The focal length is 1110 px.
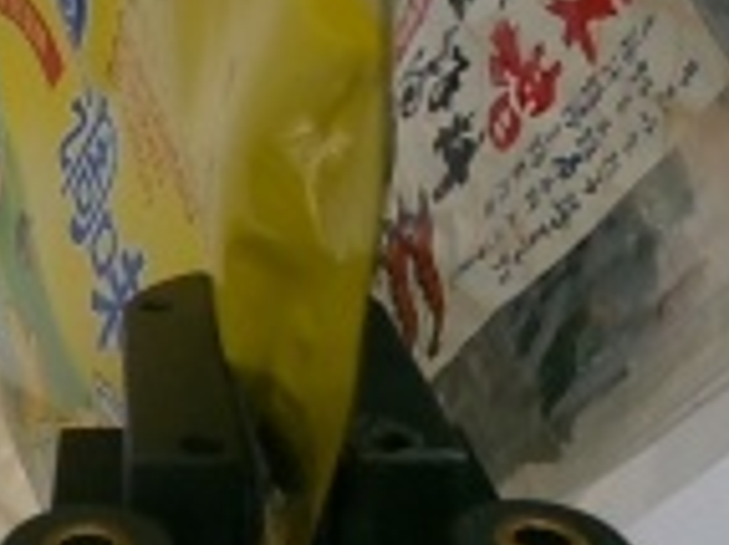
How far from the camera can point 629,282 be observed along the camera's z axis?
20.5 cm

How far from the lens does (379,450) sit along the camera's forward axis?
79mm

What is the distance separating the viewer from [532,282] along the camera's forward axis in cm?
22.7

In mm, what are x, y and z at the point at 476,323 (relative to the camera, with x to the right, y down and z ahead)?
(22, 11, 242)

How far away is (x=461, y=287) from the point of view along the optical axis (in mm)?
248

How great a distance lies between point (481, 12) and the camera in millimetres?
248

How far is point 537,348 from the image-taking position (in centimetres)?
22.4

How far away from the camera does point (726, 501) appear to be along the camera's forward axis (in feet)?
1.33

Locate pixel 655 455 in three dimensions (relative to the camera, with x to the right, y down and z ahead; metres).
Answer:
(0.049, 0.032, 0.204)

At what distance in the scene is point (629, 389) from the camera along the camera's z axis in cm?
20.3

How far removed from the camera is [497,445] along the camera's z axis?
0.762 ft

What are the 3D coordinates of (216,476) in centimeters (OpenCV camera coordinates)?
(-1.0, 1.4, 7.6)
